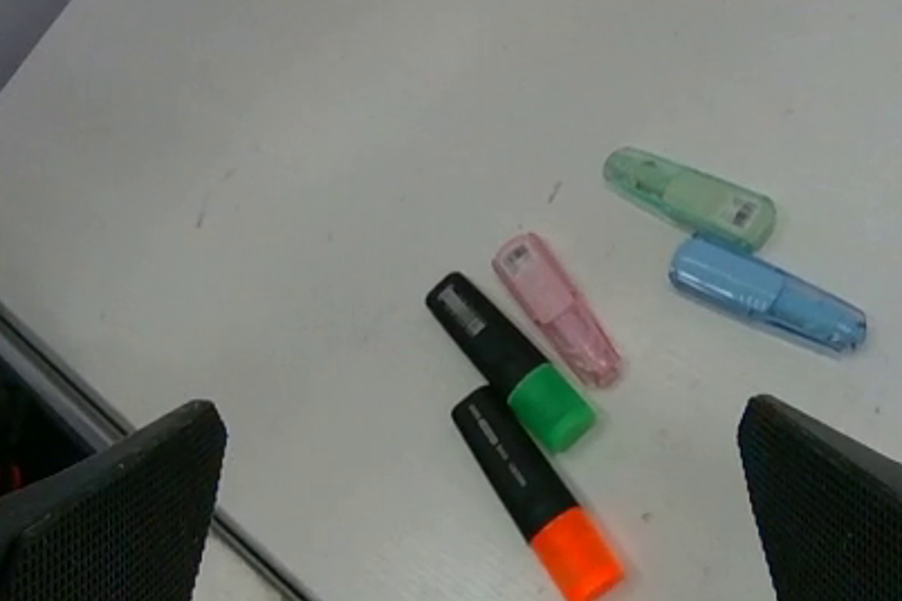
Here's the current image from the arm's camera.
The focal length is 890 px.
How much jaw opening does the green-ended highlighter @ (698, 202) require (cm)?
2.5 cm.

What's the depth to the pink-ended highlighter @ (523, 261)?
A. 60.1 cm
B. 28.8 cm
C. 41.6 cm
C.

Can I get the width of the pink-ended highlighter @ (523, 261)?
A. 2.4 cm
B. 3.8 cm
A.

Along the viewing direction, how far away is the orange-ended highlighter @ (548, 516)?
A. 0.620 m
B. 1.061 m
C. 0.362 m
C.

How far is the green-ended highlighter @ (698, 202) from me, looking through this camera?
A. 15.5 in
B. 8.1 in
A.

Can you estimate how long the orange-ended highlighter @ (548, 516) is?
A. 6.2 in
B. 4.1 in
B.

